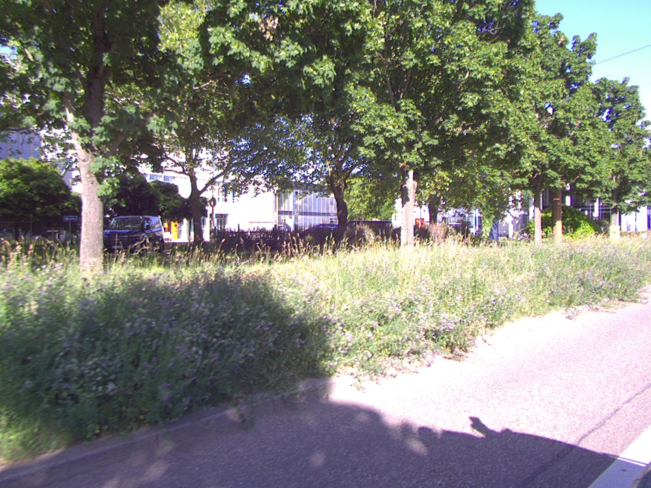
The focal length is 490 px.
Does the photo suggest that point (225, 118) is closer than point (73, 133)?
No

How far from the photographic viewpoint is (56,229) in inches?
729

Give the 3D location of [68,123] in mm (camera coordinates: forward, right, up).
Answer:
(9614, -5351, 2418)

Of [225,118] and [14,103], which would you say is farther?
[225,118]

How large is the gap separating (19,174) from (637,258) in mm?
29907

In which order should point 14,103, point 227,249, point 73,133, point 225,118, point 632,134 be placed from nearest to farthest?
point 73,133
point 14,103
point 225,118
point 227,249
point 632,134

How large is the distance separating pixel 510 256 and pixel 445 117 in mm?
9072

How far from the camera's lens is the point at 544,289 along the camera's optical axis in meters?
8.23

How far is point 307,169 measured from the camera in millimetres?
37427

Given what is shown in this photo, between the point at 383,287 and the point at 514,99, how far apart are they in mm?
13893

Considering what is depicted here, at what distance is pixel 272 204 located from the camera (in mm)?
65456

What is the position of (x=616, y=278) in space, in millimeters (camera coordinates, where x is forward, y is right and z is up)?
(8648, 4733, -523)

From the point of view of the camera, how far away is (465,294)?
22.8ft

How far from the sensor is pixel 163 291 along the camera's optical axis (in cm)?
584

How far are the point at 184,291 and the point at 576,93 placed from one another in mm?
24668

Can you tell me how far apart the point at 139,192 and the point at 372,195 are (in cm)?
1822

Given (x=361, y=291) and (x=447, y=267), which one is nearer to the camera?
(x=361, y=291)

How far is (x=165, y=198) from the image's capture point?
36.8 m

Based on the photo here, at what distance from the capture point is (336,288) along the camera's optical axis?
6.30m

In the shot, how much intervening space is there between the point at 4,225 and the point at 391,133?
78.9 ft

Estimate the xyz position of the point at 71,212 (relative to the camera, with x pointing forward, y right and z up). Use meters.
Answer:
(31.95, -17.40, 2.05)

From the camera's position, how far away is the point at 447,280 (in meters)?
6.90

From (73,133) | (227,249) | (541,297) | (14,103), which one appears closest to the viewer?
(541,297)
